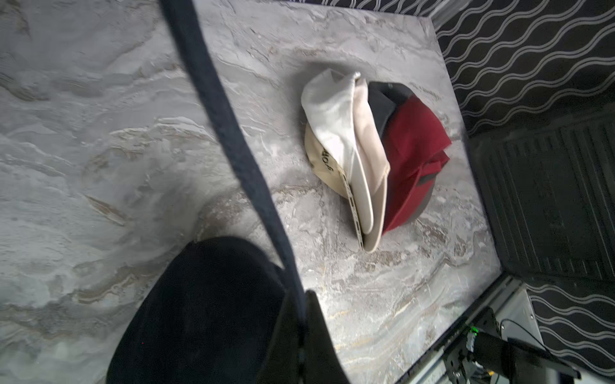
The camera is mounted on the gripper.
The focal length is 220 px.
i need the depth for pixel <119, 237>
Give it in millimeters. Pixel <119, 237> sits about 257 millimeters away.
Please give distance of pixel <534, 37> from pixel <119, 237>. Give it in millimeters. Just about 892 millimeters.
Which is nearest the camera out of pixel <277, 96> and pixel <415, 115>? Pixel <415, 115>.
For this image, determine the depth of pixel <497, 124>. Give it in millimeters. I'd say 597 millimeters.
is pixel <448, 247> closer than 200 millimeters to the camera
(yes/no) No.
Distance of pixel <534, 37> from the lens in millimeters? Its depth is about 505 millimeters.
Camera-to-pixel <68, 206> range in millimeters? Looks like 242 millimeters.
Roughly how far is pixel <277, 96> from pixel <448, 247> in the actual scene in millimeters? 500 millimeters or so.
